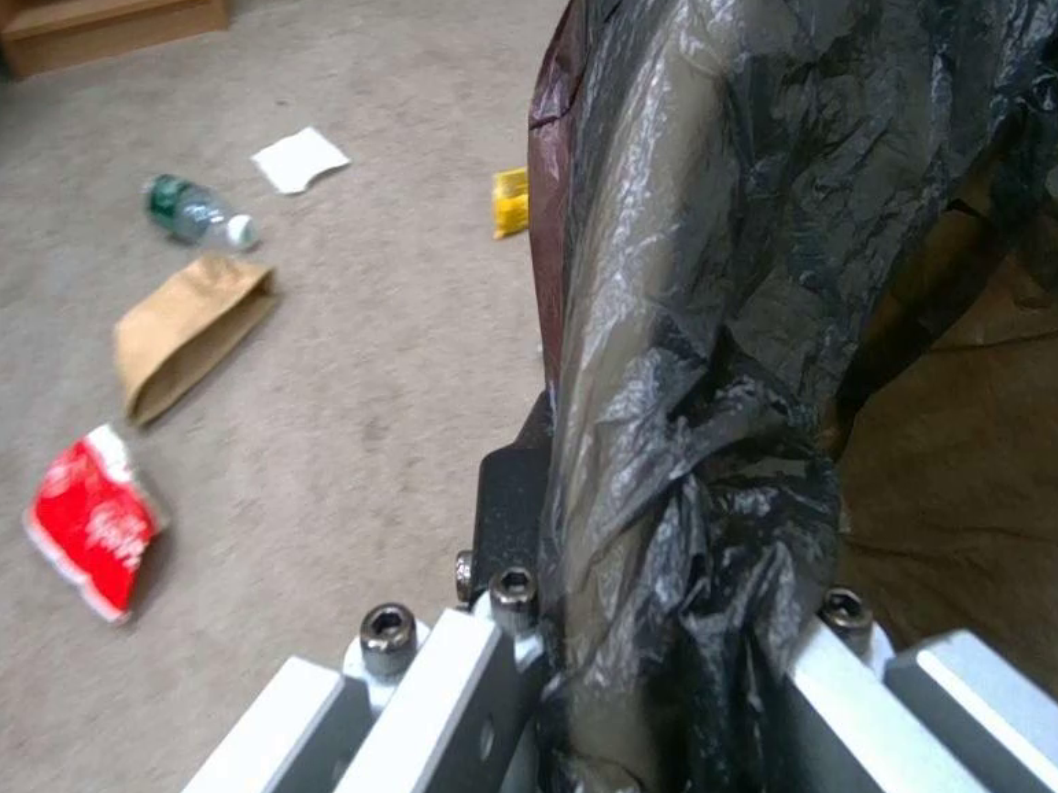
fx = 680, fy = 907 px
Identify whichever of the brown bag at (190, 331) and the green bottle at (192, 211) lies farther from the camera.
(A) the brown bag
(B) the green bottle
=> (B) the green bottle
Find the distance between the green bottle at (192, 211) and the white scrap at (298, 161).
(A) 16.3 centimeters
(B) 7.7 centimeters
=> (A) 16.3 centimeters
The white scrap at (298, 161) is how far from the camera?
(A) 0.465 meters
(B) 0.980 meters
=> (B) 0.980 meters
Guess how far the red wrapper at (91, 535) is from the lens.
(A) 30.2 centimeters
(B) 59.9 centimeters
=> (B) 59.9 centimeters
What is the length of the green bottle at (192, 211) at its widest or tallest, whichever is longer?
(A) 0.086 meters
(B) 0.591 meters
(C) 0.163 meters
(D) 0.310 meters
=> (C) 0.163 meters
